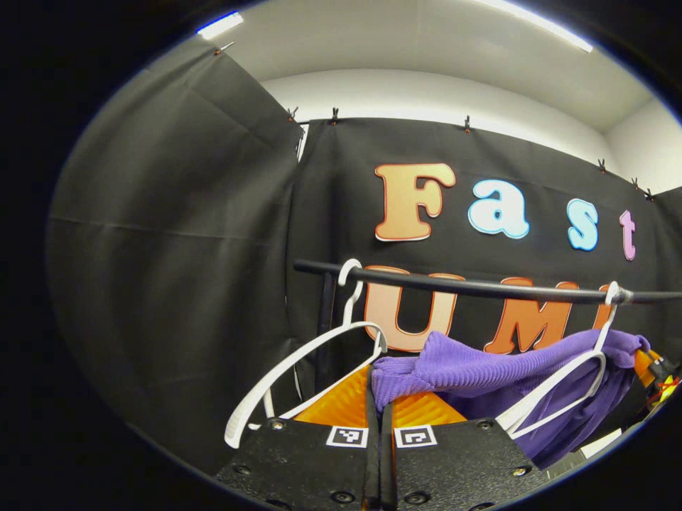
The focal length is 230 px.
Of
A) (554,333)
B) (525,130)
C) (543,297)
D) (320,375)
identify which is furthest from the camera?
(525,130)

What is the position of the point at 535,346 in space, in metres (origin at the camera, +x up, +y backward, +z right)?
(-0.362, -0.499, 0.642)

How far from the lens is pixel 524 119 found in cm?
68.7

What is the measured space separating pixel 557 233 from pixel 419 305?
23.15 inches

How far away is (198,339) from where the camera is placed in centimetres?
42.4

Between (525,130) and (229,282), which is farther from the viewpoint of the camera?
(525,130)

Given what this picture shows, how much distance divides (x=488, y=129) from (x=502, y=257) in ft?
2.16

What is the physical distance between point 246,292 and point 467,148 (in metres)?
0.93

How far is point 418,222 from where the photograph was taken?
0.67 meters

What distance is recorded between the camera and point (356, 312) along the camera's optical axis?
0.73 meters

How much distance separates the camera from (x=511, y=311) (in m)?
0.55

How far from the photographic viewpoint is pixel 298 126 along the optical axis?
83.2 cm

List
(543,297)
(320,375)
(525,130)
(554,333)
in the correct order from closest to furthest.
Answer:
(543,297), (320,375), (554,333), (525,130)

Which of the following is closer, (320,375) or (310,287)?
(320,375)

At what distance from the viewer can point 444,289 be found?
205mm

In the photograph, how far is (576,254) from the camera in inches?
18.93

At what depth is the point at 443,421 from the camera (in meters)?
0.06

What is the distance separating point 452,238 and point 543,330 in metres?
0.50

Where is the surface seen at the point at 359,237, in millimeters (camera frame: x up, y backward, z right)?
(67, -732, 60)

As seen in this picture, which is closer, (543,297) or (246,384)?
(543,297)

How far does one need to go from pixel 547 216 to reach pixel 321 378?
0.87 meters

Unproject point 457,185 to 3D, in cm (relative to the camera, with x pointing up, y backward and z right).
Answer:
(27.3, -65.5, 38.2)

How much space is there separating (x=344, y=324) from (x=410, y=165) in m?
0.68
